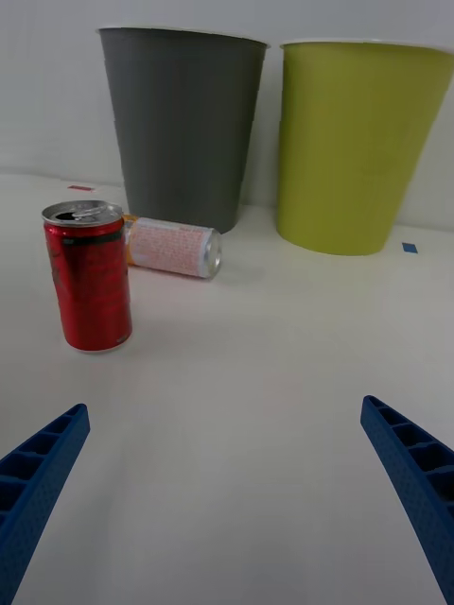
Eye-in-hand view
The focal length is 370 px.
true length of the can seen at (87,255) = 4 inches
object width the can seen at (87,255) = 2 inches
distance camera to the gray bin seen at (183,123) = 16 inches
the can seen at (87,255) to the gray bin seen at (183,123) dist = 10 inches
